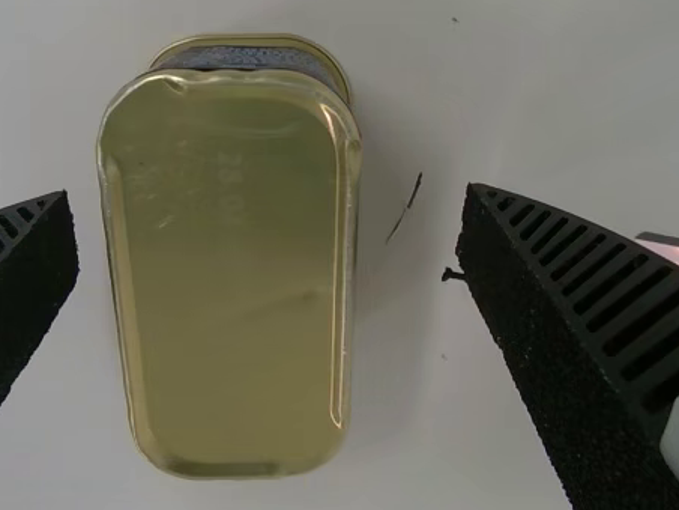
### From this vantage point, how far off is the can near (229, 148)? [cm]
about 11.0 cm

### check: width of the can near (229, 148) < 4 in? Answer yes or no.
yes

